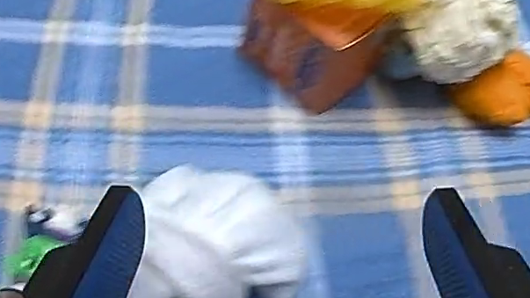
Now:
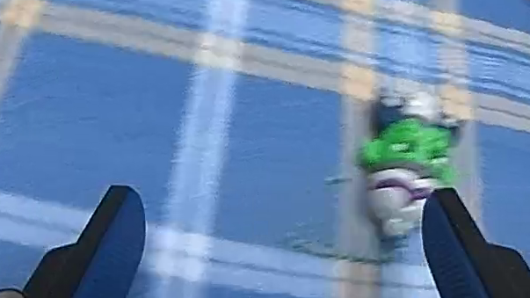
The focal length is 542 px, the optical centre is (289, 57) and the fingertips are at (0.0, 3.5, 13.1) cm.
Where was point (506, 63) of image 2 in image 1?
[191, 148]
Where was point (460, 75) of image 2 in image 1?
[129, 172]
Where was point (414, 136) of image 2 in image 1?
[36, 253]
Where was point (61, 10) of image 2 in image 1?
out of view
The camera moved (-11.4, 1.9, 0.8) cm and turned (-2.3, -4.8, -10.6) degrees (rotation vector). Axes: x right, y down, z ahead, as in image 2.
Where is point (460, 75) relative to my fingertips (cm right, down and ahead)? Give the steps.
Match in image 1: (129, 172)
Lens distortion: small
With the camera's turn undone = (129, 172) rotated by (2.3, 4.8, 10.6) degrees = (162, 121)
Disparity in x = 162 - 460 = -298 px
Pixels from centre = 162 - 289 = -127 px
Depth = (focal length * move right - pixels from centre * move ahead) / disparity = (542 * (-11.4) - (-127) * 0.8) / (-298) = (-6178.8 - (-101.6)) / (-298) = -6077.2 / (-298) = 20.4 cm
Right of the camera ~ 6.7 cm
Down from the camera ~ 0.7 cm
Offset = (right, down, depth) - fingertips = (6.7, 0.7, 20.4) - (0.0, 3.5, 13.1) = (6.7, -2.8, 7.3) cm
Would closing now pinch that exact spot? no
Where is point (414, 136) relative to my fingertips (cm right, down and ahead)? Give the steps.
Match in image 1: (36, 253)
Lens distortion: too large to triangulate
Depth by eye ~ 15.2 cm
Right of the camera = (x - centre x) * depth / focal length = (414 - 289) * 15.2 / 542 = 3.5 cm
Down from the camera = (y - centre y) * depth / focal length = (136 - 57) * 15.2 / 542 = 2.2 cm
Offset = (right, down, depth) - fingertips = (3.5, 2.2, 15.2) - (0.0, 3.5, 13.1) = (3.5, -1.3, 2.1) cm
Would closing now pinch that exact spot? no
